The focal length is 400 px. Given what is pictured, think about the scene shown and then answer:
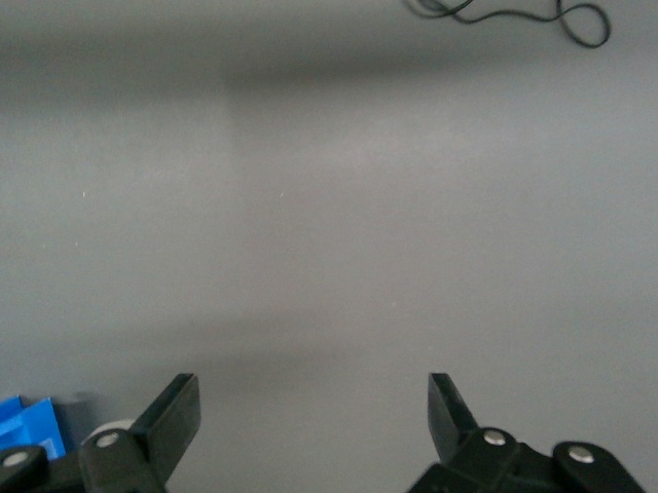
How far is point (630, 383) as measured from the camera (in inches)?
23.45

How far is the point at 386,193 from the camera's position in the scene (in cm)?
55.2

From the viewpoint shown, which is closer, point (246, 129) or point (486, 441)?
point (486, 441)

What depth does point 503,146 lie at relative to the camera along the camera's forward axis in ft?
1.801

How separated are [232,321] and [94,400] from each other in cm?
23.9

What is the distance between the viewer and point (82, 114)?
0.528 meters

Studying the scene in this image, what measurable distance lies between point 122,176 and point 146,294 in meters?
0.166

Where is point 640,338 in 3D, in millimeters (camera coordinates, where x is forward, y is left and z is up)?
(588, -460, -135)

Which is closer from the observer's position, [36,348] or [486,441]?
[486,441]

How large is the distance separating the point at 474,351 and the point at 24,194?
2.203 feet

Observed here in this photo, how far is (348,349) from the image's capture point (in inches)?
22.71

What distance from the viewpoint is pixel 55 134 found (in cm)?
53.0

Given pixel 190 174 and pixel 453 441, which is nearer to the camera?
pixel 453 441

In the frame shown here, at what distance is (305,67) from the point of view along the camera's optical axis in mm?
529

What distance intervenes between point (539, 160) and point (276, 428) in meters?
0.542

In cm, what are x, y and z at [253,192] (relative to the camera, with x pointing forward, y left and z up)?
(54.6, 10.7, 7.6)

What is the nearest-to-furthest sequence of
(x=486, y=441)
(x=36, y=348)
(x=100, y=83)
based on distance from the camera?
(x=486, y=441) < (x=100, y=83) < (x=36, y=348)

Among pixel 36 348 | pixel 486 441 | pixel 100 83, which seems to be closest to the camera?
pixel 486 441

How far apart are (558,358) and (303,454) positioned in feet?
1.336

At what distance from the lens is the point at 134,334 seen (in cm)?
56.6

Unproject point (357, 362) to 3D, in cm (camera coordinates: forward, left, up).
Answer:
(57.9, -3.7, -16.6)

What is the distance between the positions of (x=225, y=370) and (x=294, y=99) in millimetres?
394

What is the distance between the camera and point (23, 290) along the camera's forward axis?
1.821 ft
